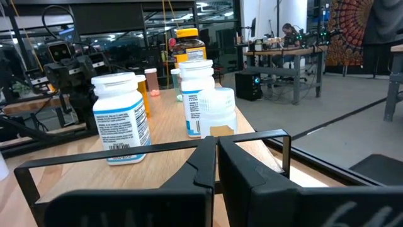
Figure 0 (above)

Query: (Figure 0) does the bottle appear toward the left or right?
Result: left
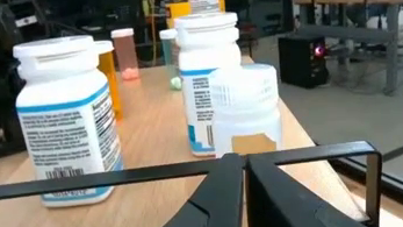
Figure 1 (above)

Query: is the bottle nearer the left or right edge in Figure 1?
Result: left
